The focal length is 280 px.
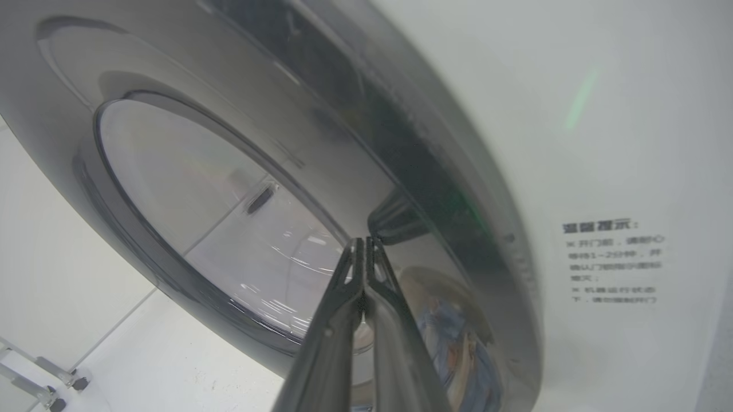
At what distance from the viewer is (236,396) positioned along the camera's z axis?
0.791 metres

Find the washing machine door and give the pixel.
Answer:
[401,171]

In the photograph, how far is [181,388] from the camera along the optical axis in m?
0.923

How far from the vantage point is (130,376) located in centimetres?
111.6

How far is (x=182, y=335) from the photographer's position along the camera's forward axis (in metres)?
1.193

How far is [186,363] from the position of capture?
1.026 metres

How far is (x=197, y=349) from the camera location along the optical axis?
1.061 meters
